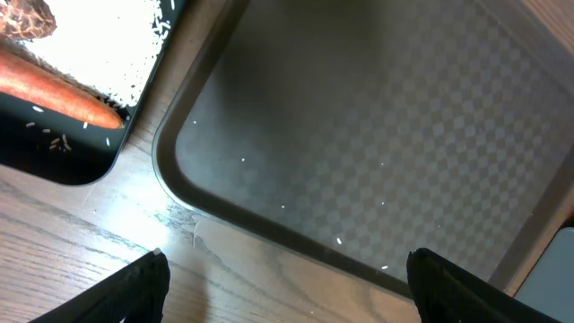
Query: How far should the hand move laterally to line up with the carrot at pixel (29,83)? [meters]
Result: left: 0.163 m
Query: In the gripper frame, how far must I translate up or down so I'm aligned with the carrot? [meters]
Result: up: 0.037 m
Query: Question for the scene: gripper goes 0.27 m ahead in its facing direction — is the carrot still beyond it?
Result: no
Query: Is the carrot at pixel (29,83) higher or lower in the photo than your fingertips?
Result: higher
